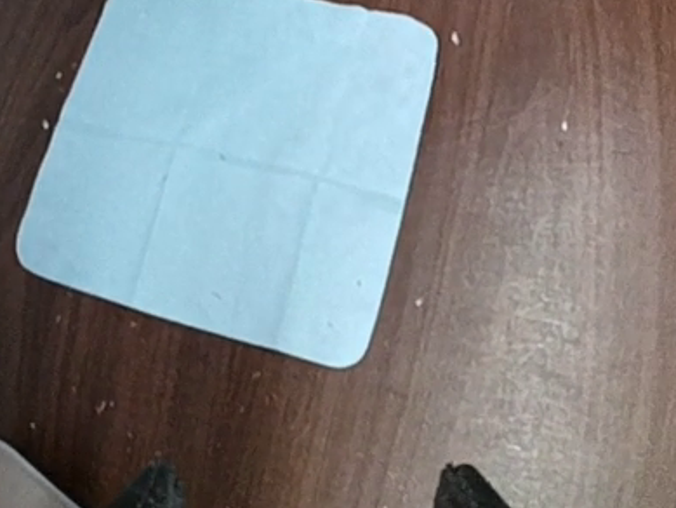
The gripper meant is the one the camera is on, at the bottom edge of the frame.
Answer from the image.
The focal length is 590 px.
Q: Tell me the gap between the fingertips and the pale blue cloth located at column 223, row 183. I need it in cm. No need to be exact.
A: approx. 13 centimeters
